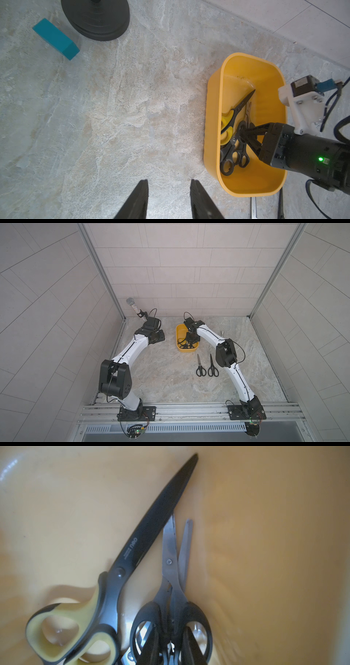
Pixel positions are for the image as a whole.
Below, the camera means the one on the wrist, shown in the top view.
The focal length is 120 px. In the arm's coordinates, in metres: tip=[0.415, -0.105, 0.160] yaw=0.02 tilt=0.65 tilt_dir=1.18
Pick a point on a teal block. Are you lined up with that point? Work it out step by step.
Teal block: pixel (55, 38)
Spot straight below the gripper: (149, 151)
Gap right in the picture ≈ -0.147 m
Gap up in the picture ≈ 0.169 m
Picture right, in the arm's axes = (cos(yaw), sin(yaw)) = (cos(0.02), sin(0.02)) = (1.000, 0.020)
Picture up, in the arm's axes = (-sin(yaw), cos(yaw)) = (-0.020, 1.000)
Move = gap right * picture right + gap up * picture up = -0.147 * (1.000, 0.020) + 0.169 * (-0.020, 1.000) = (-0.150, 0.166) m
Target = tip + move = (0.415, -0.105) + (-0.150, 0.166) = (0.265, 0.061) m
Length of the move = sqrt((-0.150)^2 + 0.166^2) = 0.224 m
Lined up (within 0.02 m)? 0.224 >= 0.02, so no
